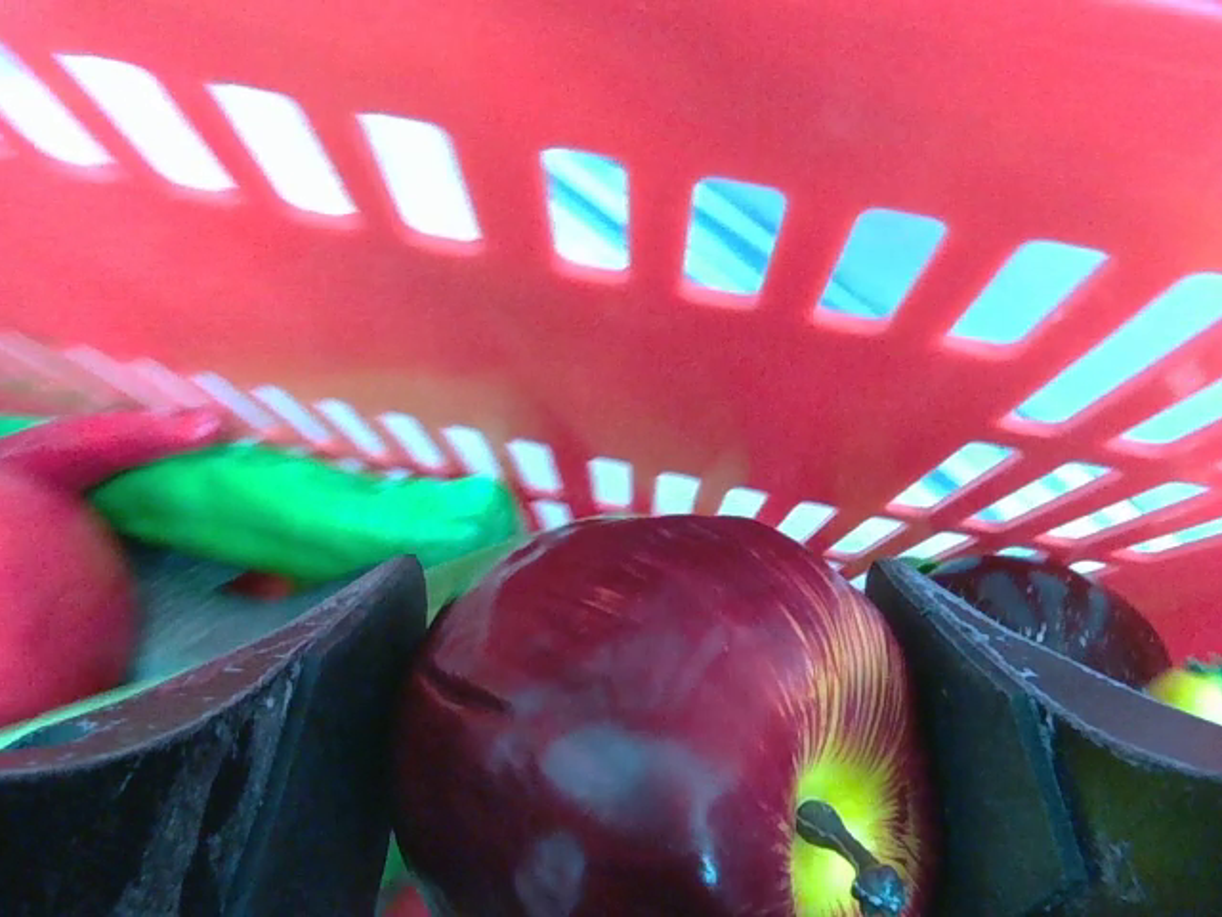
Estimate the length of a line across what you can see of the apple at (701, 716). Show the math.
True span: about 6.7 cm
Endpoints: (400, 716), (913, 716)
Span in pixels = 913 - 400 = 513 px
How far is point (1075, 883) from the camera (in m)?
0.07
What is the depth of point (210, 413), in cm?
18.2
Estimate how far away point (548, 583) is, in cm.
10.5
